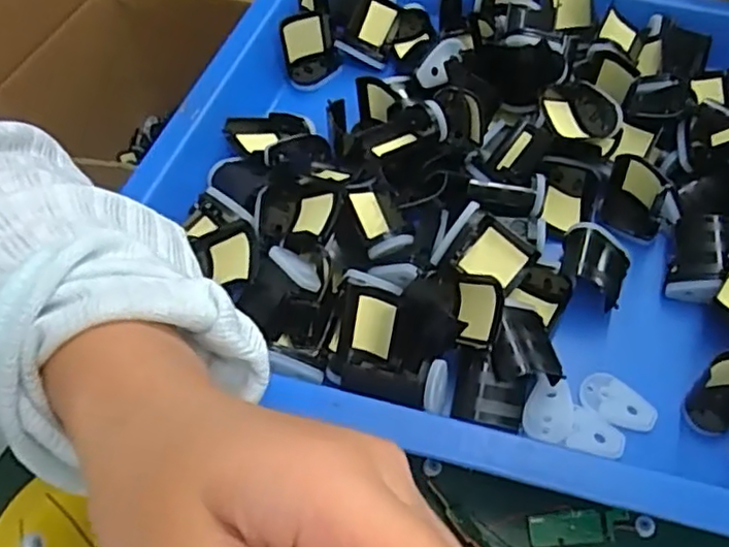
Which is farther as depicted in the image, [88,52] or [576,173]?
[88,52]

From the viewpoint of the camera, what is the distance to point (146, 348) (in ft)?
0.652

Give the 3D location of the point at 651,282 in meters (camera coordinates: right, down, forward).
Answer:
(0.154, 0.005, 0.331)

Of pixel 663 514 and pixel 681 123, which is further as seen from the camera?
pixel 681 123

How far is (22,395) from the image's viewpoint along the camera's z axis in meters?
0.206

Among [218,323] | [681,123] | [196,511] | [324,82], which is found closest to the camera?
[196,511]

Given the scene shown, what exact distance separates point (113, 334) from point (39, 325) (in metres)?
0.020

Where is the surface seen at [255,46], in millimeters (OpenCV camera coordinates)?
(-64, -137, 398)

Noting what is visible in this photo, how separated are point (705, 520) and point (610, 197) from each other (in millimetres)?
181

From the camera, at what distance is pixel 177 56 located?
3.790 feet

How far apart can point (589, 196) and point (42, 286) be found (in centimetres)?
26.9

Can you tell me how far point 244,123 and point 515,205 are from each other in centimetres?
16.2

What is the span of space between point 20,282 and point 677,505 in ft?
0.774

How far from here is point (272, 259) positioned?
31.5cm

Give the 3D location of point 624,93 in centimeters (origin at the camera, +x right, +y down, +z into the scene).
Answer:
(15.5, -10.7, 36.6)

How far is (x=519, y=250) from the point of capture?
31.1 centimetres

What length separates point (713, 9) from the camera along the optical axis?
1.312ft

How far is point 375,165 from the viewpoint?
1.156ft

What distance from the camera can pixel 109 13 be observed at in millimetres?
1129

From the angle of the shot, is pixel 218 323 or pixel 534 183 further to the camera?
pixel 534 183

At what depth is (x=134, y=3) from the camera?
1114mm

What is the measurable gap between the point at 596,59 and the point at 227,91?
0.220 metres

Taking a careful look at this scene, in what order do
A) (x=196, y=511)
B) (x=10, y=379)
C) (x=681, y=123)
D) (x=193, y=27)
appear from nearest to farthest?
(x=196, y=511)
(x=10, y=379)
(x=681, y=123)
(x=193, y=27)
